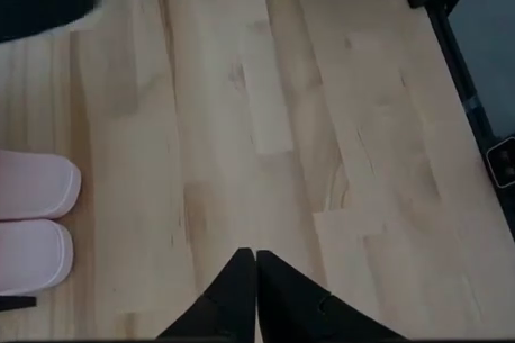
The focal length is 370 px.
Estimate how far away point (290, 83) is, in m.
0.454
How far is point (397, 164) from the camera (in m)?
0.410
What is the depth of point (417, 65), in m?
0.443
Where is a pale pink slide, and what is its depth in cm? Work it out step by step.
Pixel: (2, 186)
Edges: (7, 220), (15, 152)
Size in the image = √((15 − 7)² + (220 − 152)²) = 68 px
True size ≈ 8.5 cm
Distance = focal length × true size ÷ size in the image = 370 × 8.5 ÷ 68 = 46.2 cm
